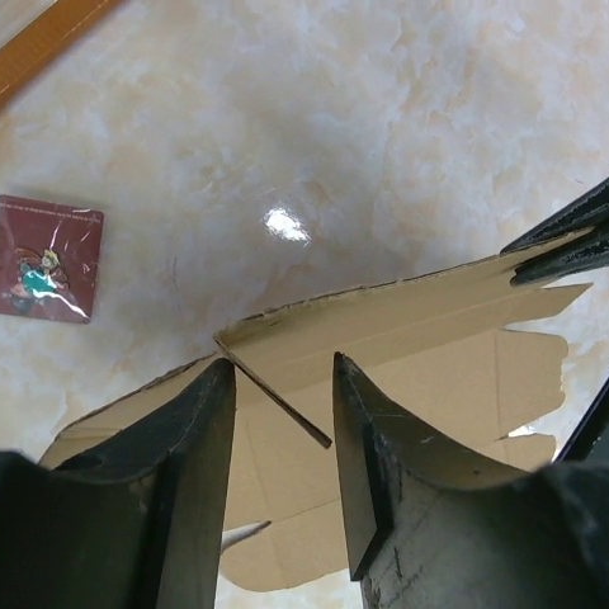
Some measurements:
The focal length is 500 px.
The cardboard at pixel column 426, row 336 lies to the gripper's right.
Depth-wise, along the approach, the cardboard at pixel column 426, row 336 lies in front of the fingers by 0.120 m.
